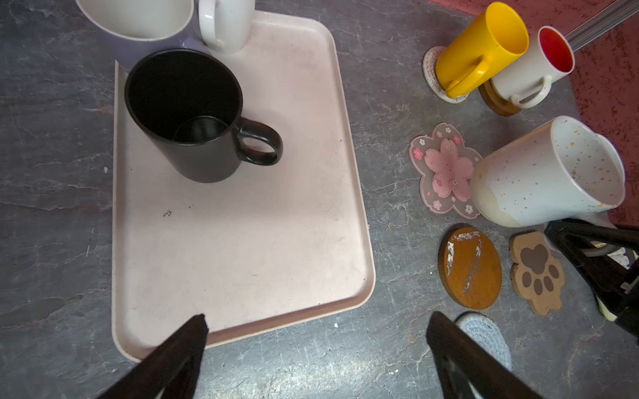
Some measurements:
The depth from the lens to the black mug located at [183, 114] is 24.6 centimetres.
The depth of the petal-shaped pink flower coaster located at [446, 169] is 36.7 centimetres.
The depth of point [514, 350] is 33.3 centimetres.
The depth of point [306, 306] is 26.1 centimetres.
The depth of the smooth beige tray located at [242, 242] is 25.5 centimetres.
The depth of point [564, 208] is 20.8 centimetres.
